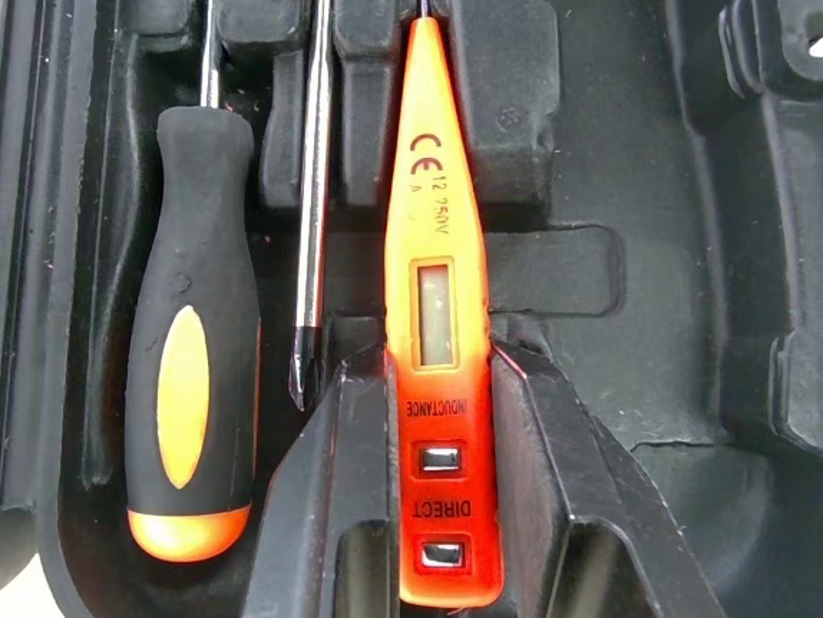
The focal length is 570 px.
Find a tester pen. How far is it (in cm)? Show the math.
Position in the image: (436, 288)
Endpoints: (385, 299), (486, 294)
Apparent size = sqrt((486 - 385)**2 + (299 - 294)**2) = 101 px
Physical size ~ 1.7 cm
Depth = focal length * physical size / apparent size = 570 * 1.7 / 101 = 9.6 cm
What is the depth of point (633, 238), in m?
0.11
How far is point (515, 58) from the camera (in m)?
0.10
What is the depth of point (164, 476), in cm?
9.4
